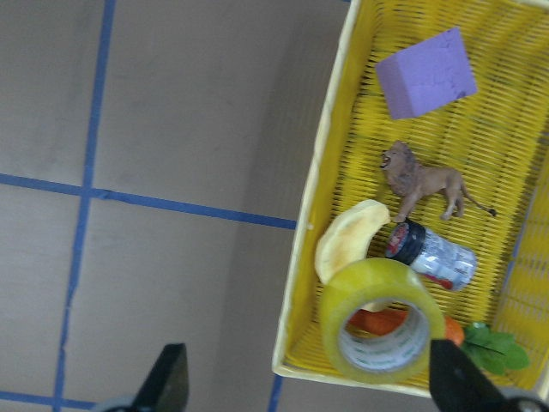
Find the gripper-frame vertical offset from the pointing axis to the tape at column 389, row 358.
Down 4.4 in.
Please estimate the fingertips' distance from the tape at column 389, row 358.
Approx. 10.3 in.
